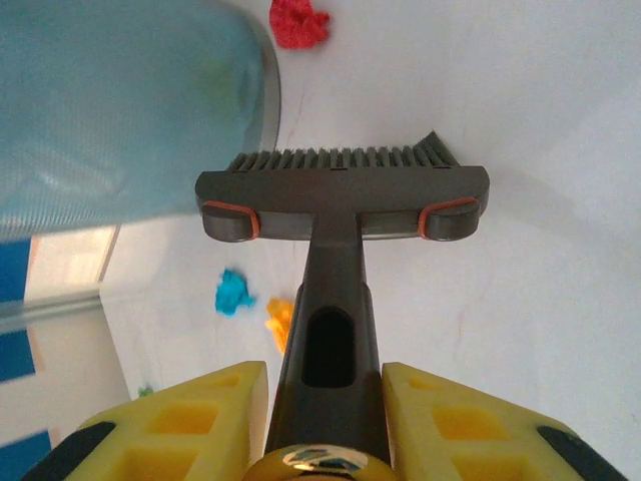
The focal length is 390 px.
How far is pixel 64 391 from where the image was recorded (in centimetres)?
75.0

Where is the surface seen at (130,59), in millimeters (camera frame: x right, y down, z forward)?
(-123, -119, 256)

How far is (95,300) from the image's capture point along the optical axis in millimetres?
863

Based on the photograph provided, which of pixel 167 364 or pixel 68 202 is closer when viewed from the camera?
pixel 68 202

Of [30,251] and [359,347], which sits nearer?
[359,347]

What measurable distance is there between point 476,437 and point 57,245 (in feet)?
2.592

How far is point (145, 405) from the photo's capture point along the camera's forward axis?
70 millimetres

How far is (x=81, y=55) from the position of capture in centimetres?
23.5

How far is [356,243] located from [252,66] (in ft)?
0.836

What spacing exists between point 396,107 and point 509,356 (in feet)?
0.577

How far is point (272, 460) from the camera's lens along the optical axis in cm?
6.6

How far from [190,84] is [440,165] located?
0.200 metres

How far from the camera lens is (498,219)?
229mm

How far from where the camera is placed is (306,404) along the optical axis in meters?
0.078

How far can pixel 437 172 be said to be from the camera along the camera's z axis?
185 mm

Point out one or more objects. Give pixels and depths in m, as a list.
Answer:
- grey brush [341,190]: 0.179 m

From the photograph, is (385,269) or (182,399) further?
(385,269)

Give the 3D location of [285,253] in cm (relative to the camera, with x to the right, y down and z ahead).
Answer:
(-3.1, 1.2, 37.4)
